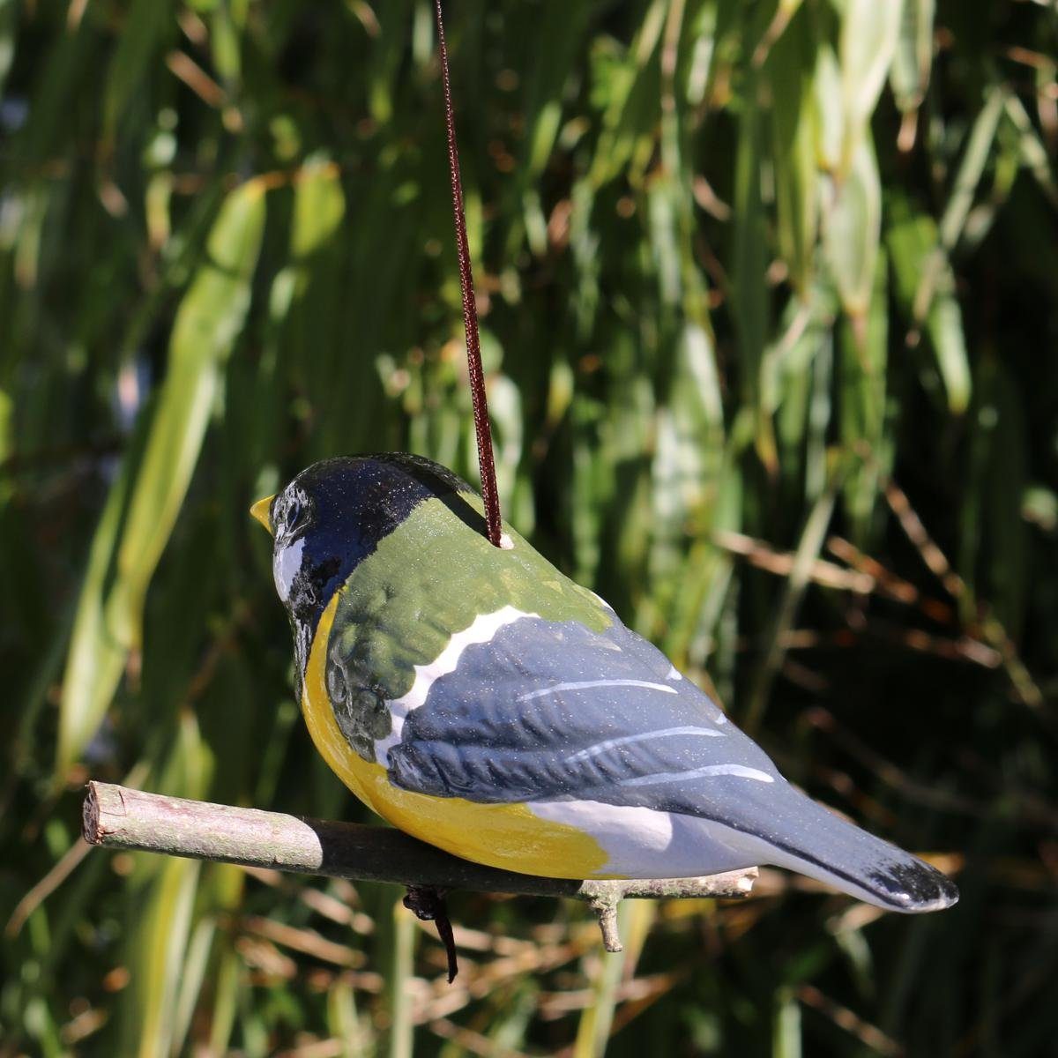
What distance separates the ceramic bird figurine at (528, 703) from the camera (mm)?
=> About 342mm.
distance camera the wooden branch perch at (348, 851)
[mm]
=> About 351mm.
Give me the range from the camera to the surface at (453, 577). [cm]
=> About 35.4cm.
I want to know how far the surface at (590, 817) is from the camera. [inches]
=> About 13.1in.
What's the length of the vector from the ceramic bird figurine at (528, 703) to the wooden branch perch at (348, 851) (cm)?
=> About 3.9cm.
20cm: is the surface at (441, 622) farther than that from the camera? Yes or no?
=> Yes.
